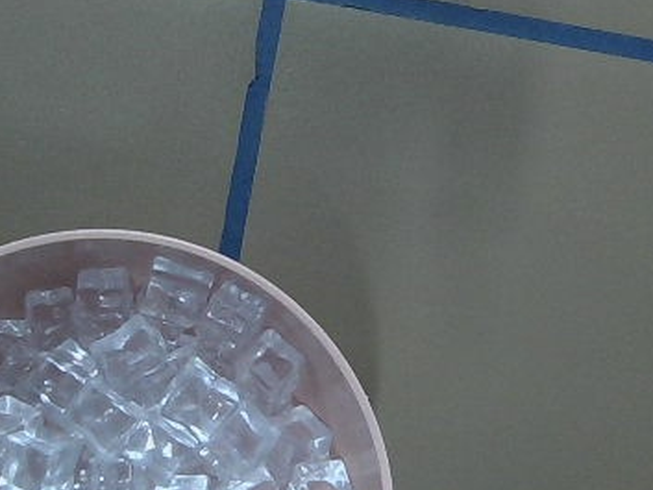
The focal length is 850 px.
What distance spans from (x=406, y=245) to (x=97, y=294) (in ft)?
0.471

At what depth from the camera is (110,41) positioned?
1.263 ft

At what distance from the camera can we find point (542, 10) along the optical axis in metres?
0.405

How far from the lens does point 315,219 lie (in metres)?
0.394

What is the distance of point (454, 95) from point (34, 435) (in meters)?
0.237

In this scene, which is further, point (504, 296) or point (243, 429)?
point (504, 296)

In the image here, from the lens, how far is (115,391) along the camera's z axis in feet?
1.084

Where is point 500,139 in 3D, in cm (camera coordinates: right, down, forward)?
(7.9, -4.8, 40.3)

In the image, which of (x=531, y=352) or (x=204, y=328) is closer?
(x=204, y=328)

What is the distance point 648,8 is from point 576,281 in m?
0.130

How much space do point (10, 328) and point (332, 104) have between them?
0.568 feet

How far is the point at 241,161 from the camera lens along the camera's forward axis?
1.282 ft

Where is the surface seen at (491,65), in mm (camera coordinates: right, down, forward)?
(75, -82, 403)

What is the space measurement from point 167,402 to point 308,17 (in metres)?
0.185

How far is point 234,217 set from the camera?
39.0cm

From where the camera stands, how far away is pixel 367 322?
0.395 m

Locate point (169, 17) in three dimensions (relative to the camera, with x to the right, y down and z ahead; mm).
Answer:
(-72, -104, 388)

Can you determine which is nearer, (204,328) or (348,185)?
(204,328)

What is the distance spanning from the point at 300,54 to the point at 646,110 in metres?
0.161

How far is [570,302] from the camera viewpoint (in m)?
0.405

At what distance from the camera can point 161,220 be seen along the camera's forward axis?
1.269 feet
